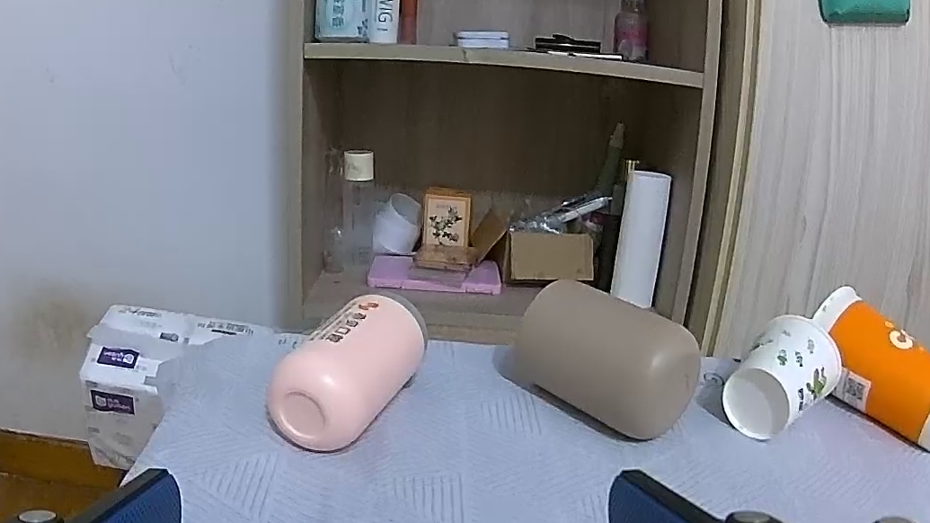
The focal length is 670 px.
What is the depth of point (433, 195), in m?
0.951
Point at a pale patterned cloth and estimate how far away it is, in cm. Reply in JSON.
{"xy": [452, 511], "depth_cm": 33.0}
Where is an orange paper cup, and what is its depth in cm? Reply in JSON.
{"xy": [894, 367], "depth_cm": 38.6}
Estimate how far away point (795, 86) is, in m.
0.606
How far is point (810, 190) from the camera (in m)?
0.645
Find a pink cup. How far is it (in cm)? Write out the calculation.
Location: (346, 369)
Edge pixels: (310, 334), (385, 409)
Size in the image = √((385 - 310)² + (409 - 334)²) = 106 px
Actual size ≈ 6.2 cm
Distance = focal length · actual size / size in the image = 670 · 6.2 / 106 = 39.2 cm
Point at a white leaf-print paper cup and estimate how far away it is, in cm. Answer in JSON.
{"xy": [782, 376], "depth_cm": 37.4}
